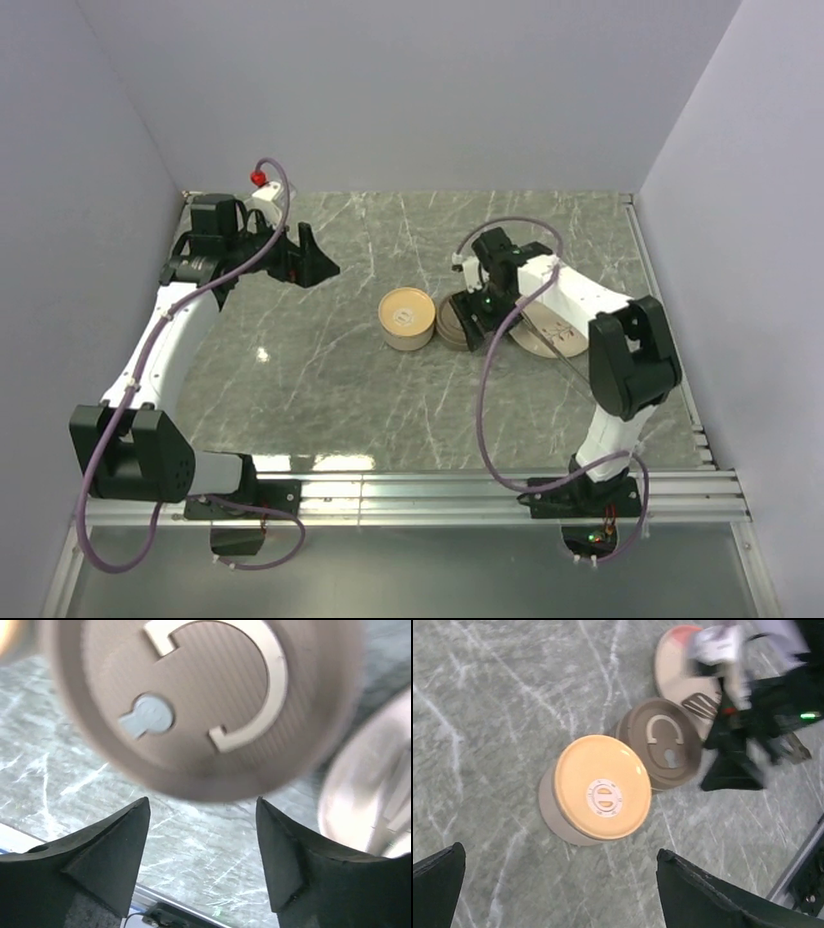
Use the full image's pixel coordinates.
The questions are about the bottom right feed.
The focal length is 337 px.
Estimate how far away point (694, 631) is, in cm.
55.8
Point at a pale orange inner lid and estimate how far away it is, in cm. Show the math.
Position in the image: (602, 788)
Opposite edges: (578, 739), (626, 835)
Span in the image = sqrt((626 - 578)**2 + (835 - 739)**2) = 107 px
Real span ~ 11.3 cm
Depth = focal length * real span / span in the image = 337 * 11.3 / 107 = 35.6 cm
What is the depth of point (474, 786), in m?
0.38
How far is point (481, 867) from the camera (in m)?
0.36
